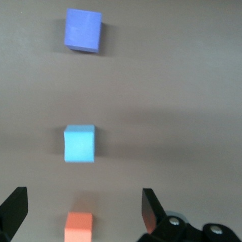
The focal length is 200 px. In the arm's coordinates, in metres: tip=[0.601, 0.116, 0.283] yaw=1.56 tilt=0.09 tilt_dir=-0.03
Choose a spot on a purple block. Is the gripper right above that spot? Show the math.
Purple block: at (83, 30)
Going straight down, the gripper lands at: (93, 122)
Error right in the image ~ -0.015 m
Error up in the image ~ 0.179 m
Image right, in the arm's axes = (cos(yaw), sin(yaw)) = (cos(1.56), sin(1.56)) = (0.011, 1.000)
Image up, in the arm's axes = (-sin(yaw), cos(yaw)) = (-1.000, 0.011)
Move = error right * image right + error up * image up = -0.015 * (0.011, 1.000) + 0.179 * (-1.000, 0.011) = (-0.179, -0.013) m
Target = tip + move = (0.601, 0.116) + (-0.179, -0.013) = (0.422, 0.103) m
Length of the move = sqrt((-0.179)**2 + (-0.013)**2) = 0.179 m
Lined up (within 0.02 m)? 0.179 >= 0.02, so no
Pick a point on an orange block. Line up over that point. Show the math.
Orange block: at (79, 228)
Going straight down, the gripper lands at: (93, 122)
Error right in the image ~ -0.035 m
Error up in the image ~ -0.242 m
Image right, in the arm's axes = (cos(yaw), sin(yaw)) = (cos(1.56), sin(1.56)) = (0.011, 1.000)
Image up, in the arm's axes = (-sin(yaw), cos(yaw)) = (-1.000, 0.011)
Move = error right * image right + error up * image up = -0.035 * (0.011, 1.000) + (-0.242) * (-1.000, 0.011) = (0.242, -0.038) m
Target = tip + move = (0.601, 0.116) + (0.242, -0.038) = (0.843, 0.078) m
Length of the move = sqrt(0.242**2 + (-0.038)**2) = 0.245 m
Lined up before the move (within 0.02 m)? 0.245 >= 0.02, so no
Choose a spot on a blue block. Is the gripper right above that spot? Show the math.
Blue block: at (80, 143)
Going straight down, the gripper lands at: (93, 122)
Error right in the image ~ -0.025 m
Error up in the image ~ -0.026 m
Image right, in the arm's axes = (cos(yaw), sin(yaw)) = (cos(1.56), sin(1.56)) = (0.011, 1.000)
Image up, in the arm's axes = (-sin(yaw), cos(yaw)) = (-1.000, 0.011)
Move = error right * image right + error up * image up = -0.025 * (0.011, 1.000) + (-0.026) * (-1.000, 0.011) = (0.026, -0.025) m
Target = tip + move = (0.601, 0.116) + (0.026, -0.025) = (0.627, 0.091) m
Length of the move = sqrt(0.026**2 + (-0.025)**2) = 0.036 m
Lined up (within 0.02 m)? 0.036 >= 0.02, so no
